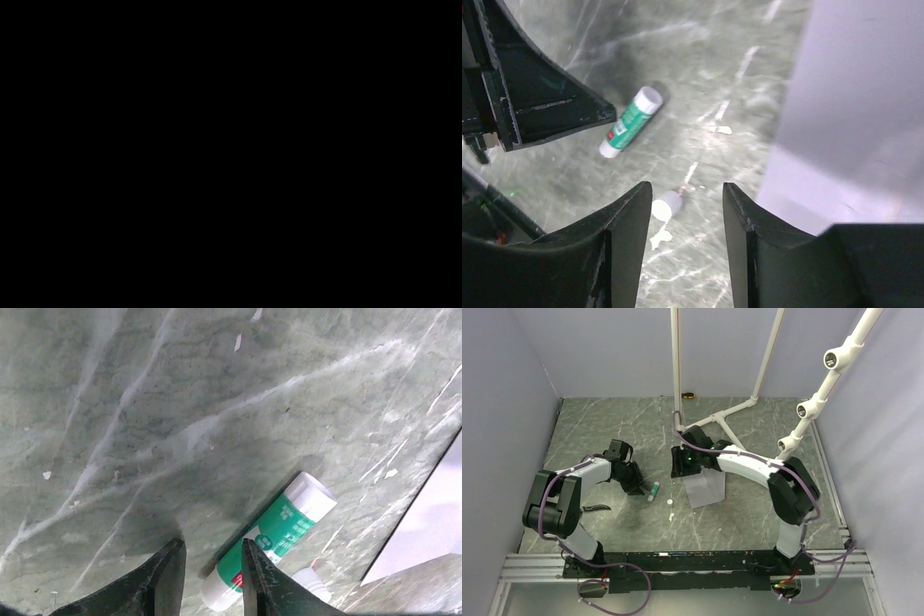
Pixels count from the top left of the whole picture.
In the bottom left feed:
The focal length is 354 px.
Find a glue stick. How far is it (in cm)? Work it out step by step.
Position in the image: (274, 536)
Edge pixels: (248, 529), (280, 560)
Apparent size = sqrt((280 - 248)^2 + (560 - 529)^2) = 45 px
Physical size ≈ 2.0 cm
Depth = focal length * physical size / apparent size = 354 * 2.0 / 45 = 15.7 cm
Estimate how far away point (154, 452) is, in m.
0.114
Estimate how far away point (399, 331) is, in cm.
12.3
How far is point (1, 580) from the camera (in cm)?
12.3
